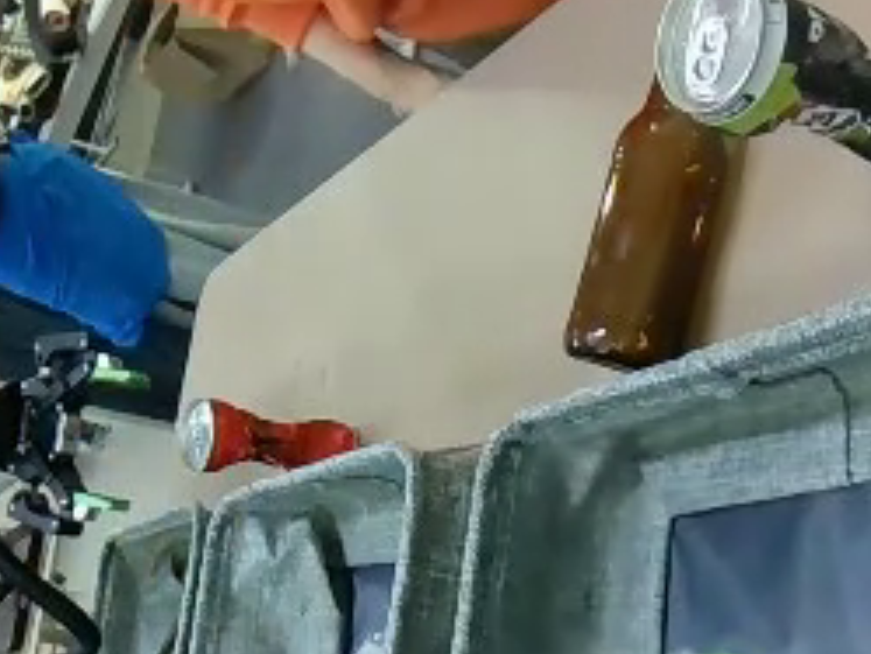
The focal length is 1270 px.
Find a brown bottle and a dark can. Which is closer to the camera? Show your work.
Brown bottle: at (652, 243), depth ≈ 55.9 cm
Dark can: at (753, 61), depth ≈ 38.9 cm
Compare the depths: 38.9 < 55.9
Closer: dark can
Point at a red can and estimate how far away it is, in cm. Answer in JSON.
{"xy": [225, 435], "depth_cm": 85.4}
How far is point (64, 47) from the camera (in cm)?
424.4
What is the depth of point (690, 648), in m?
0.499
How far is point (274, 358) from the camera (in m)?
1.104
